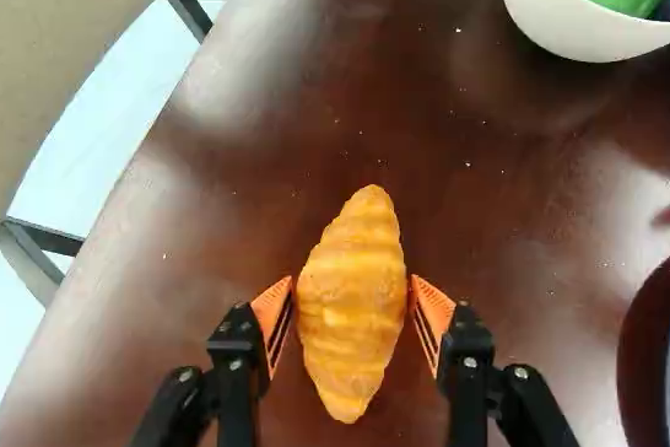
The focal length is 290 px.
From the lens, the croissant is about 160 millimeters away.
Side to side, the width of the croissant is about 62 millimeters.
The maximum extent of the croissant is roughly 129 millimeters.
